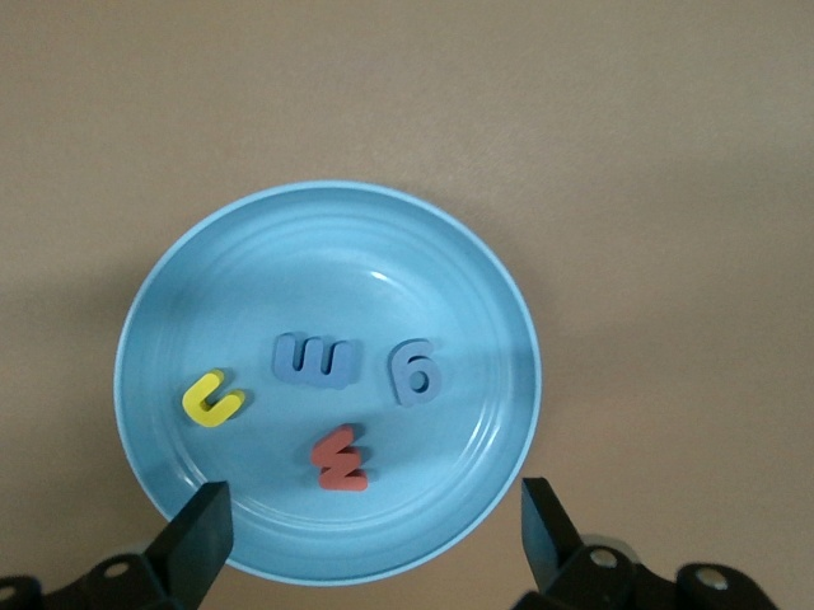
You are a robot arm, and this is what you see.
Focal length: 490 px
the depth at the blue plate? Use cm. Answer in a sentence.
Looking through the camera, the blue plate is about 23.9 cm away.
Do you know how wide the red letter is? Use cm. Answer in a sentence.
The width of the red letter is 2.3 cm.
The red letter is how far from the camera? Use cm. Answer in a sentence.
The red letter has a depth from the camera of 24.8 cm.
Give me the direct distance from the red letter at x=341, y=459 to the blue plate at x=356, y=254. Use cm. Answer in a sentence.
Taking depth into account, the red letter and the blue plate are 10.3 cm apart.
